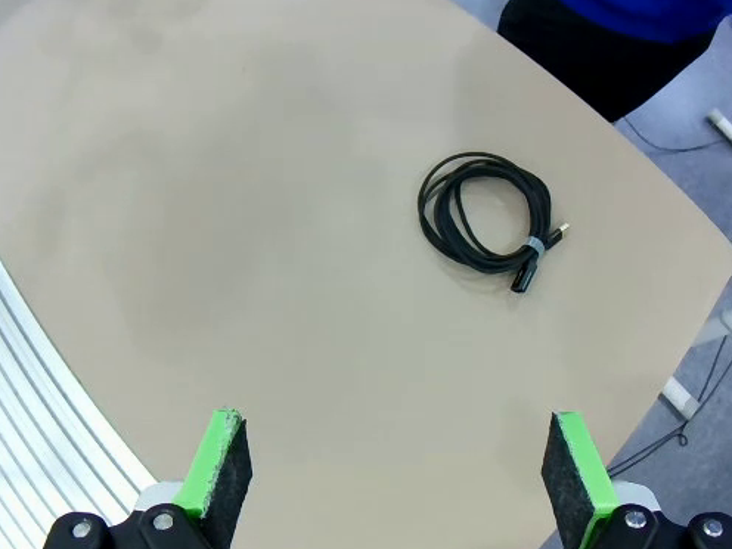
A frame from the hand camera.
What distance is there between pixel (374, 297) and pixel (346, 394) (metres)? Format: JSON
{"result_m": 0.093}

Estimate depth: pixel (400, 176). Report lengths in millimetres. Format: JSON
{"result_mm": 528}

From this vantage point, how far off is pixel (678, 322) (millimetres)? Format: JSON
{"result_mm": 490}

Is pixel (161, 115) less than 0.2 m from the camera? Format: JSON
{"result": false}

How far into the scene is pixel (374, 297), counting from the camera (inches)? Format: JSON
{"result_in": 19.3}

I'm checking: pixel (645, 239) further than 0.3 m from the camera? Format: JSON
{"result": true}

